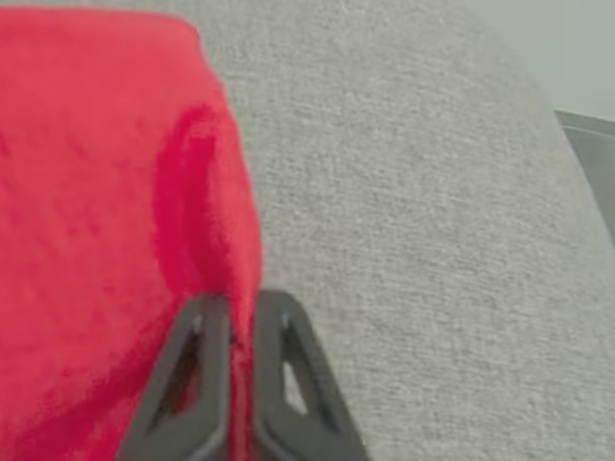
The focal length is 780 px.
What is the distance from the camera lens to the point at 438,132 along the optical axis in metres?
0.271

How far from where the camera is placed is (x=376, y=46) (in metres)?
0.289

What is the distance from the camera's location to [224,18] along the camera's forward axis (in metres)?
0.252

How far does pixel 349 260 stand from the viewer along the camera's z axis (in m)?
0.213

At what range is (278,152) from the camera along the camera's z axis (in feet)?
0.733

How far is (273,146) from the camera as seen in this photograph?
22.4cm

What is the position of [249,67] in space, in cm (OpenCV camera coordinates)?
(-1.8, -5.0, 24.2)

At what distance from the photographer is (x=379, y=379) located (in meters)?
0.194

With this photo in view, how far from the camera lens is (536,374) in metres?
0.225

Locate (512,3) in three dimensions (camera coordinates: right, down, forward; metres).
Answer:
(0.171, -0.190, 0.689)

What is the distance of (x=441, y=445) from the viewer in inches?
7.53

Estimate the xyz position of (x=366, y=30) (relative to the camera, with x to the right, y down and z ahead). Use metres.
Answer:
(0.021, -0.073, 0.293)
